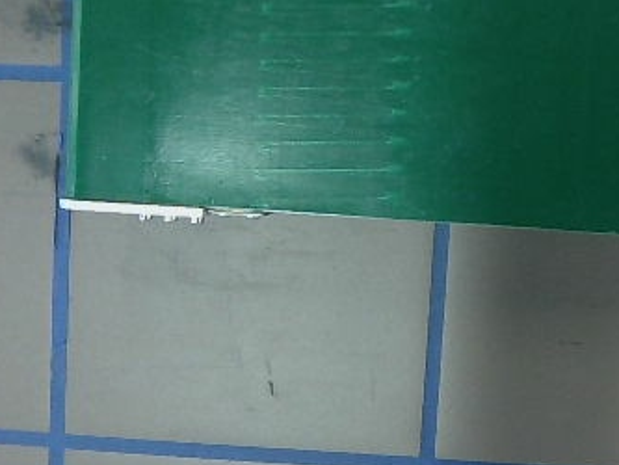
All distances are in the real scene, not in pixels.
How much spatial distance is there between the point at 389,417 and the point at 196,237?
170mm

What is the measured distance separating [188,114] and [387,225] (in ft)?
0.47

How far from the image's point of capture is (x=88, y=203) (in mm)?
499

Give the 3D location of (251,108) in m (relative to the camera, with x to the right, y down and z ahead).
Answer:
(-0.031, -0.068, 0.477)

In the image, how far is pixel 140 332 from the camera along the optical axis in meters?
0.58

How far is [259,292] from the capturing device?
1.848 ft

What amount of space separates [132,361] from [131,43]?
21.2 centimetres

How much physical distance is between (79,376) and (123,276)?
0.07 metres

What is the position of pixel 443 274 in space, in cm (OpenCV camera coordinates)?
(8.5, 2.7, 54.3)

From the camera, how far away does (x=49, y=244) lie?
1.905 ft

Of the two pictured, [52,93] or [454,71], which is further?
[52,93]

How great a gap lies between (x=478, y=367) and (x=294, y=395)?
120 millimetres

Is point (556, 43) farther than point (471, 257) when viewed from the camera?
No

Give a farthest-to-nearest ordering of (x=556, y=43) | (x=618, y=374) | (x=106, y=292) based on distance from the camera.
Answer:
1. (x=106, y=292)
2. (x=618, y=374)
3. (x=556, y=43)

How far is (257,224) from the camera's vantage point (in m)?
0.56

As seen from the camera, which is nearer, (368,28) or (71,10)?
(368,28)

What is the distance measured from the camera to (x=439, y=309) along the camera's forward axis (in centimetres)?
54.7

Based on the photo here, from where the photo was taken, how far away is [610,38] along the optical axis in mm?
440

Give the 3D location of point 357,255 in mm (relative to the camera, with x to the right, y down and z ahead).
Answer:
(31, 15, 550)

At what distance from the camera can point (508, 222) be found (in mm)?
462

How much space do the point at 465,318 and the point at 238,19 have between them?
9.12 inches

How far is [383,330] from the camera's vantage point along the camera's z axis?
0.55m

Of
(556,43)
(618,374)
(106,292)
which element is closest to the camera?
(556,43)
